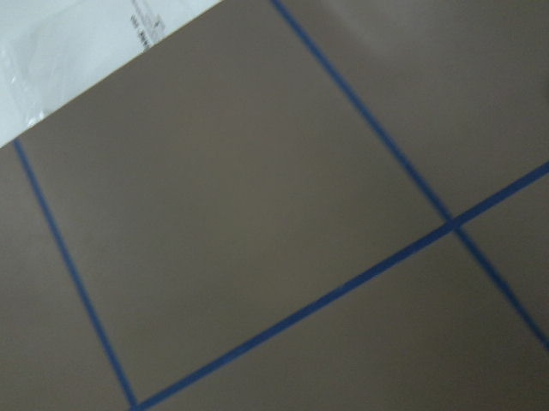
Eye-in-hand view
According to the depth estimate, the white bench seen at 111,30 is 26.5 in from the camera.
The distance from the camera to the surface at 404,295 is 15.9 in.
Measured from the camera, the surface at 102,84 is 21.0 in away.
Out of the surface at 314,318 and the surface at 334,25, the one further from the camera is the surface at 334,25.
